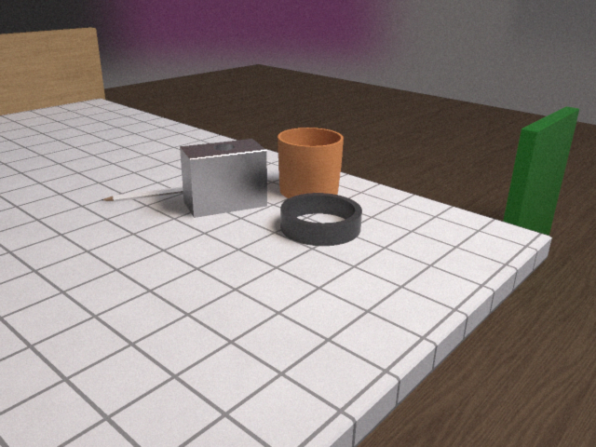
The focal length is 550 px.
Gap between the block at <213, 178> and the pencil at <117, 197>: 3 cm
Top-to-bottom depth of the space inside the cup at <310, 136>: 7 cm
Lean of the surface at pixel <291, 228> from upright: 0 degrees
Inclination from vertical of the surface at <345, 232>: 0 degrees
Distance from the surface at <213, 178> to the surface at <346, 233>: 17 cm
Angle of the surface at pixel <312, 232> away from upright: 0 degrees
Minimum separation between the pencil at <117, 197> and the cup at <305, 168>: 11 cm
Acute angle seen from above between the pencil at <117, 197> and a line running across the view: 23 degrees
